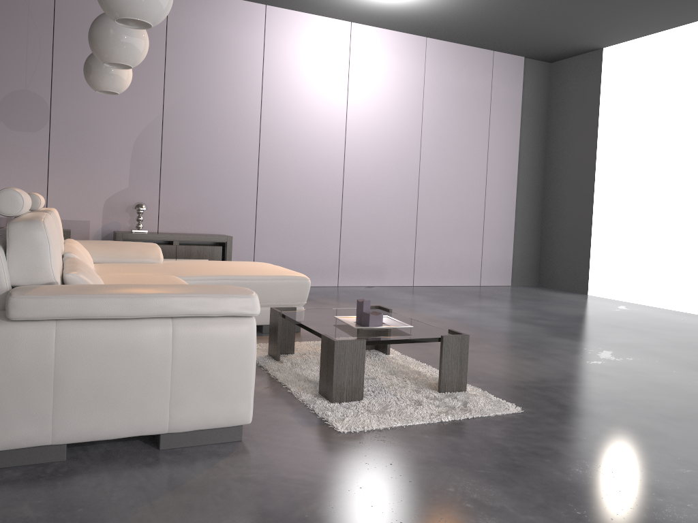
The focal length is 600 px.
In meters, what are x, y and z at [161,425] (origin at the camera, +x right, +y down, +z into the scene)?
(-0.62, 0.64, 1.99)

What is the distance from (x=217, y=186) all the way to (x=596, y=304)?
13.9 ft

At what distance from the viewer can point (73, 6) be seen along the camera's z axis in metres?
5.62

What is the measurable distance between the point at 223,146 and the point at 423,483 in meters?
4.94

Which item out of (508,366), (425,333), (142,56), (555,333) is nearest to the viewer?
(425,333)

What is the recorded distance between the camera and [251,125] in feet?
20.9

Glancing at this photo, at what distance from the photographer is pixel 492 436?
7.59 feet

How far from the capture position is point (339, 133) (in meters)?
6.81

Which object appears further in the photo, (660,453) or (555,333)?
(555,333)

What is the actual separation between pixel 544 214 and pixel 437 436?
632 centimetres

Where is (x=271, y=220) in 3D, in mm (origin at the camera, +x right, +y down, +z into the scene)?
(-835, -123, 6520)

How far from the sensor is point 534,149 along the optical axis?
26.4ft

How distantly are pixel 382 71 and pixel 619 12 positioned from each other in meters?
2.53

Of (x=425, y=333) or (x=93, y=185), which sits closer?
(x=425, y=333)

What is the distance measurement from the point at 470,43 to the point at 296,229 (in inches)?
125

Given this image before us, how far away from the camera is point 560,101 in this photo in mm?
7912

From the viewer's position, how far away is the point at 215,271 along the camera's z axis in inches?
155

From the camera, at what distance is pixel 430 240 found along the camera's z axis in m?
7.39

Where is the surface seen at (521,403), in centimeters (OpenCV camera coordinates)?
(79, 79, 276)

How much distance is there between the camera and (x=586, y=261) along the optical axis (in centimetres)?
742

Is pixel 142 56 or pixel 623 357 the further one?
pixel 623 357

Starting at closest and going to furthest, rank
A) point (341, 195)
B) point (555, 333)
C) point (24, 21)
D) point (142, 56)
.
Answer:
point (142, 56) → point (555, 333) → point (24, 21) → point (341, 195)

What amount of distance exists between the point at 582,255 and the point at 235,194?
4298 mm
